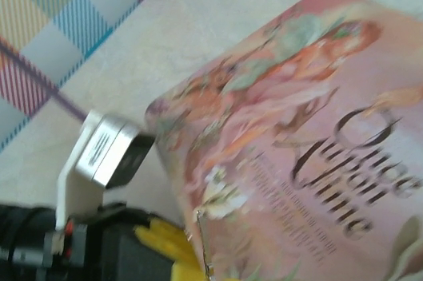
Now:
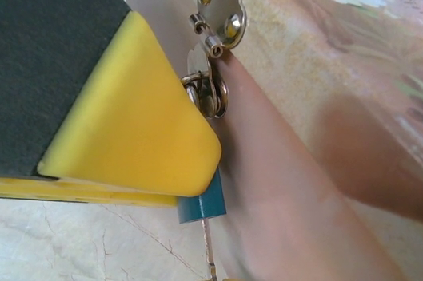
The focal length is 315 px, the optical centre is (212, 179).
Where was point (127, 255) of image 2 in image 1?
out of view
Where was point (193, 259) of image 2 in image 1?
out of view
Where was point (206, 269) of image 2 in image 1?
out of view
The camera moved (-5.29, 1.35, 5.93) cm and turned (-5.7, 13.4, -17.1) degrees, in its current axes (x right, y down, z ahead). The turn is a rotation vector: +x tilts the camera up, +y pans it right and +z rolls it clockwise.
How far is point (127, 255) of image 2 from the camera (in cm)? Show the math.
Same point in image 1: out of view, so can't triangulate
Depth ≈ 18.4 cm
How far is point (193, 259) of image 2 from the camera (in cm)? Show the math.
Same point in image 1: out of view, so can't triangulate
Depth ≈ 17.9 cm
